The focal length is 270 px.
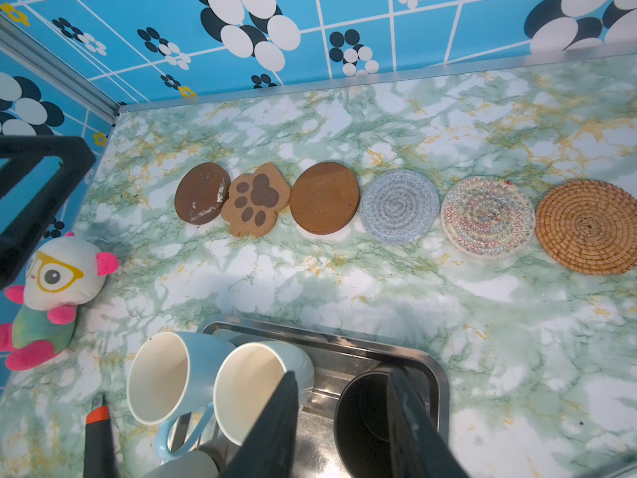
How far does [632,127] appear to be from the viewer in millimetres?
306

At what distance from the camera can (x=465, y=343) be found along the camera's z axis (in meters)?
0.301

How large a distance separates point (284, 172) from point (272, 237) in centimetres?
10.9

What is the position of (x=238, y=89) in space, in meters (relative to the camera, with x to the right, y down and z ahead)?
(-0.172, -0.304, 0.585)

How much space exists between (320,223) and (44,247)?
1.517 feet

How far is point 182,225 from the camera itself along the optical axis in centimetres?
50.1

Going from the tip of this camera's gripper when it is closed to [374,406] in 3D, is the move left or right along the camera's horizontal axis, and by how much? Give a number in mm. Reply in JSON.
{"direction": "right", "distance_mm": 59}

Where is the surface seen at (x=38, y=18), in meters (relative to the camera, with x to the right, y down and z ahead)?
(-0.511, -0.376, 0.515)

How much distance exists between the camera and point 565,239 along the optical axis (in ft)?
0.957

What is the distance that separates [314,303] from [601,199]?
0.366 meters

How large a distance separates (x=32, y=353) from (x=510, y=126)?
783 mm

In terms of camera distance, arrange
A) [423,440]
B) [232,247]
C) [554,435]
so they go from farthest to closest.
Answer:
[232,247]
[554,435]
[423,440]

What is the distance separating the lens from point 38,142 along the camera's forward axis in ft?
0.482

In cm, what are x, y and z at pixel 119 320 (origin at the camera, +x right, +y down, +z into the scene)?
(-33.9, 13.0, 48.3)

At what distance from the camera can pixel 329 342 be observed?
13.44 inches

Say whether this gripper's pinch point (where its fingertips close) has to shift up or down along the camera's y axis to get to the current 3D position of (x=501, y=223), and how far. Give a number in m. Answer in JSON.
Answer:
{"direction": "up", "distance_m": 0.067}

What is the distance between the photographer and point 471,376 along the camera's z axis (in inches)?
11.45

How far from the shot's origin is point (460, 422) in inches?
11.12

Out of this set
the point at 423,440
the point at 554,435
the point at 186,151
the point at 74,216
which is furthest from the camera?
the point at 74,216

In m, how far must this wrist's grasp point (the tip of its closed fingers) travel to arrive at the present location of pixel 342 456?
0.181

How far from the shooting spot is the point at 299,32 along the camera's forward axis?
0.443m

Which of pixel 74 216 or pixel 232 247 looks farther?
pixel 74 216

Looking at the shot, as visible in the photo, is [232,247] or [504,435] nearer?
[504,435]

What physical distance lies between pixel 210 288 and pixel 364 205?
0.274 meters

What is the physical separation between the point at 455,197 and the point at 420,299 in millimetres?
135

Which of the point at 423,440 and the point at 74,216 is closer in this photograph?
the point at 423,440

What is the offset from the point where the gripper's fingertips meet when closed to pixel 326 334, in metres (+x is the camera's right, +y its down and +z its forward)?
(0.005, 0.066, 0.252)
